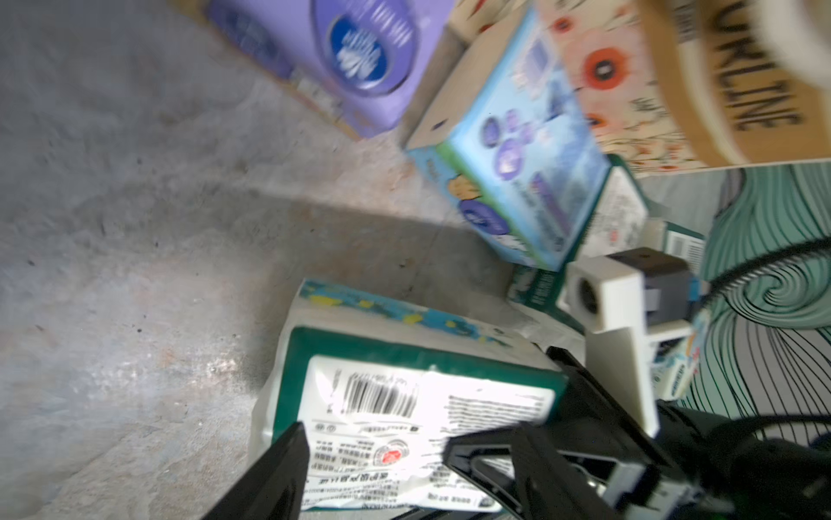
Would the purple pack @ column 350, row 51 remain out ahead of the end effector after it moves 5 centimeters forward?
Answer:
yes
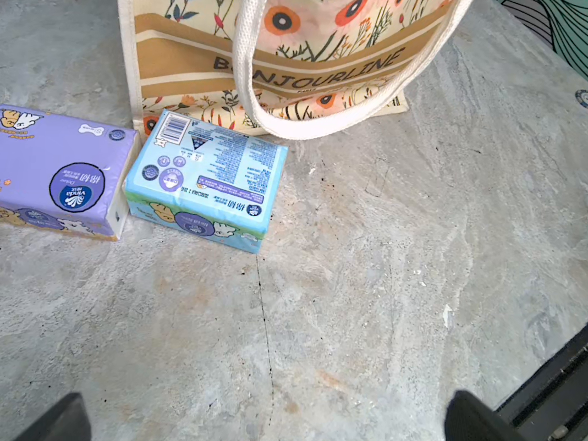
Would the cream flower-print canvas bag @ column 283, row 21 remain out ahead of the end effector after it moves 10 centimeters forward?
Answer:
yes
